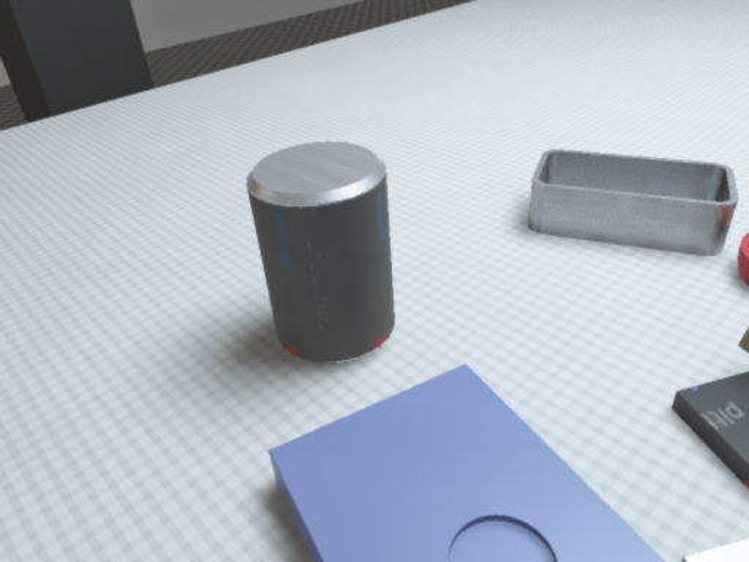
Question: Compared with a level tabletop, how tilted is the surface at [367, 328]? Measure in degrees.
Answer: 90

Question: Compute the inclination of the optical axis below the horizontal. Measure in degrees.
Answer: 34

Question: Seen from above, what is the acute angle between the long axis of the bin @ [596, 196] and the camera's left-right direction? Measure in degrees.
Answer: 22

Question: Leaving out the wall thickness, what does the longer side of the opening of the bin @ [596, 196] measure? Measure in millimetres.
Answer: 126

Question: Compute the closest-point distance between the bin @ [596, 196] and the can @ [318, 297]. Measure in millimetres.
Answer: 143

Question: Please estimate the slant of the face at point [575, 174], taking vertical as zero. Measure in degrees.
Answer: 0

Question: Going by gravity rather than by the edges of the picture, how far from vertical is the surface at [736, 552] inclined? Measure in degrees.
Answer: 90

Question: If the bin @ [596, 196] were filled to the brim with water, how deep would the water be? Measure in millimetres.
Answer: 35

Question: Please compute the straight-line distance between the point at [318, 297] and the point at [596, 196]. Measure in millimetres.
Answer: 224

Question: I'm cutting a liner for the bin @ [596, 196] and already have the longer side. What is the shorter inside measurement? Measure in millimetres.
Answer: 61

